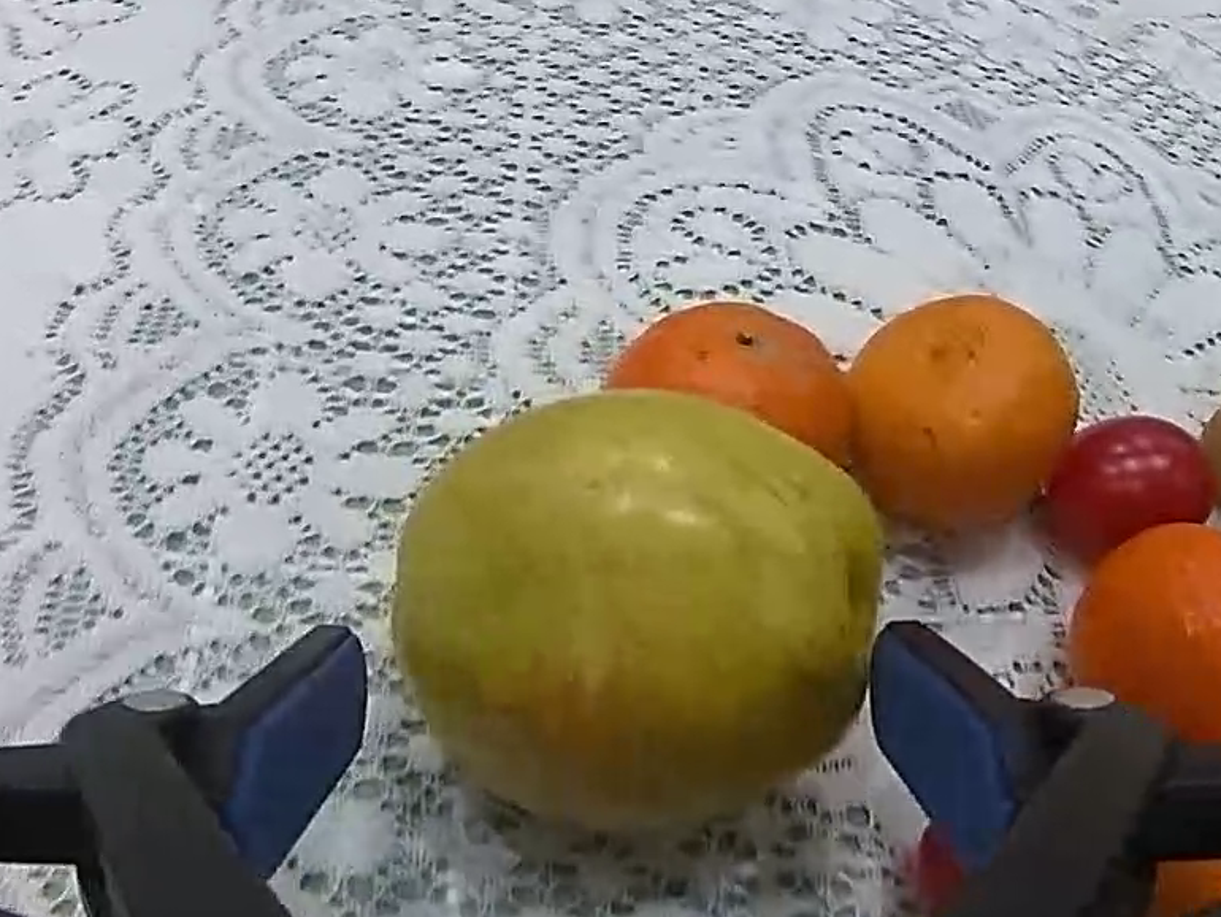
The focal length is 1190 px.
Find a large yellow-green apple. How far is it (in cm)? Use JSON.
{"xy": [631, 611], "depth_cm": 14.0}
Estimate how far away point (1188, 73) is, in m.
0.399
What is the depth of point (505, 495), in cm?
15.2
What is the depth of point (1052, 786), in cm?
8.7
